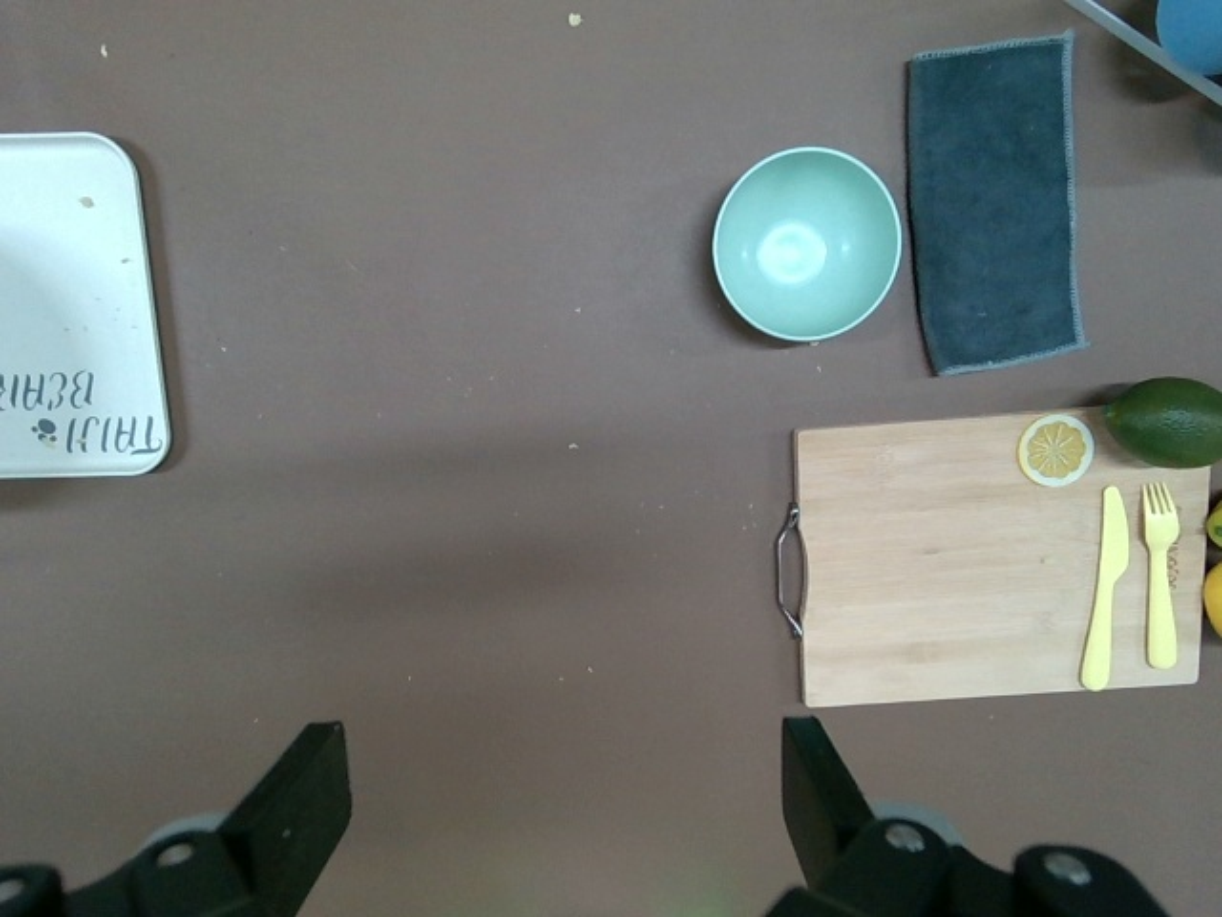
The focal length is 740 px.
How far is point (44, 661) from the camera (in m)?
0.64
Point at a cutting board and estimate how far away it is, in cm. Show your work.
Pixel: (951, 568)
Edges: (995, 416), (1012, 694)
Size in the image = sqrt((1012 - 995)**2 + (694 - 416)**2) = 279 px
True size ~ 23.8 cm
Depth = focal length * true size / size in the image = 740 * 23.8 / 279 = 63.1 cm
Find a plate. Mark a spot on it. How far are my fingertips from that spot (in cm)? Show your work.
Where the fingertips would meet: at (566, 730), depth ~ 16.4 cm
Plate: at (83, 386), depth ~ 59.8 cm
Ahead = object depth - fingertip depth = 59.8 - 16.4 = 43.4 cm
Right of the fingertips ~ -42.4 cm
Down from the fingertips ~ -12.1 cm
Straight-line distance = sqrt(ahead**2 + right**2 + down**2) = sqrt(43.4**2 + (-42.4)**2 + (-12.1)**2) = 61.9 cm
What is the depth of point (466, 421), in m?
0.60
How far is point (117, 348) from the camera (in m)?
0.59
